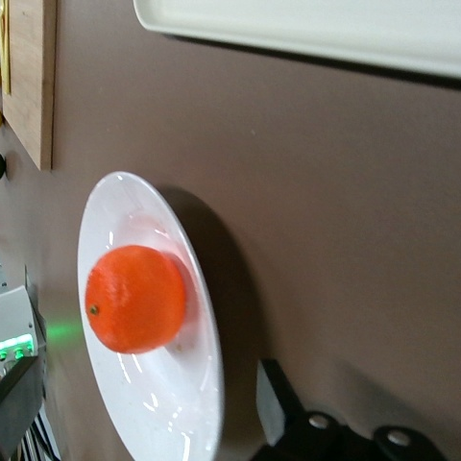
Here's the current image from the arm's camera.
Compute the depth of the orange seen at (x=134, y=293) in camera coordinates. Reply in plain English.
The z-distance from the camera to the orange seen at (x=134, y=293) is 22 cm.
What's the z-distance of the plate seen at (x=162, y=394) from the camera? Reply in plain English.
The distance from the camera to the plate seen at (x=162, y=394) is 28 cm.
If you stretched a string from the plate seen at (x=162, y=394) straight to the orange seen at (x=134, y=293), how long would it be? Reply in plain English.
The plate seen at (x=162, y=394) and the orange seen at (x=134, y=293) are 11 cm apart.
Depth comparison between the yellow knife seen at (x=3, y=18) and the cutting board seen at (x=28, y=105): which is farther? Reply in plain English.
Of the yellow knife seen at (x=3, y=18) and the cutting board seen at (x=28, y=105), the more remote from the camera is the yellow knife.
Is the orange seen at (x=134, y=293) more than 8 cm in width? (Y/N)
N.
